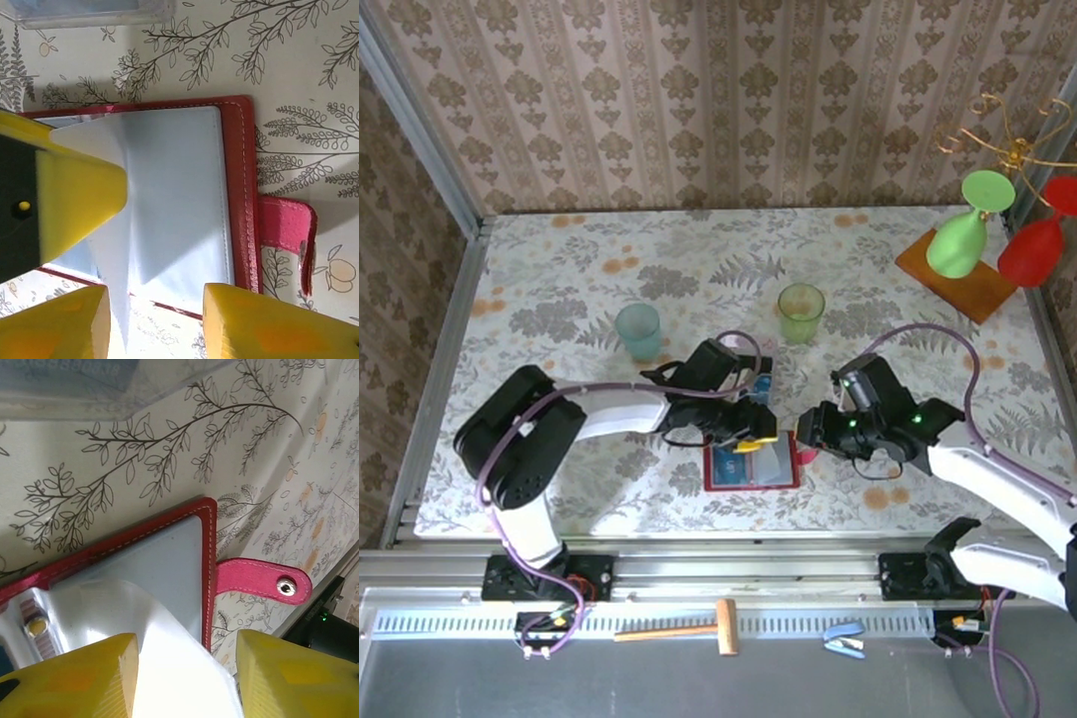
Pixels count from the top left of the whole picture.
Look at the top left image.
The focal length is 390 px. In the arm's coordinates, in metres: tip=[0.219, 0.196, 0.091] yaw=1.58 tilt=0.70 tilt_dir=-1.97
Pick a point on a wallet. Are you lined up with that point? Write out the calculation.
Wallet: at (180, 186)
Where the gripper would land, going straight down: (275, 215)
Gap right in the picture: about -0.040 m
Gap up in the picture: about 0.008 m
Picture right, in the arm's axes = (cos(yaw), sin(yaw)) = (cos(1.58), sin(1.58)) = (-0.009, 1.000)
Picture up, in the arm's axes = (-sin(yaw), cos(yaw)) = (-1.000, -0.009)
Move = gap right * picture right + gap up * picture up = -0.040 * (-0.009, 1.000) + 0.008 * (-1.000, -0.009) = (-0.008, -0.040) m
Target = tip + move = (0.219, 0.196) + (-0.008, -0.040) = (0.211, 0.156) m
Distance to move = sqrt((-0.008)^2 + (-0.040)^2) = 0.041 m
Lined up (within 0.02 m)? 0.041 >= 0.02, so no
